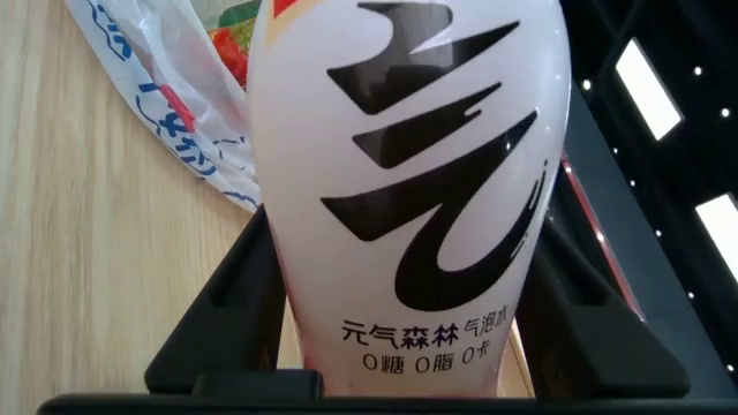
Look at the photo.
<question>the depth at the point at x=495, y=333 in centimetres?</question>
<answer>8.6 cm</answer>
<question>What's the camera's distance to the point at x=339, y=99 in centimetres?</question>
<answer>6.0 cm</answer>
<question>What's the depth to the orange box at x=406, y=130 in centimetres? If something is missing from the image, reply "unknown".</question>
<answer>unknown</answer>
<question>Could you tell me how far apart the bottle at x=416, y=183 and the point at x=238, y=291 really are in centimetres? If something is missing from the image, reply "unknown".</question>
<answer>4.9 cm</answer>
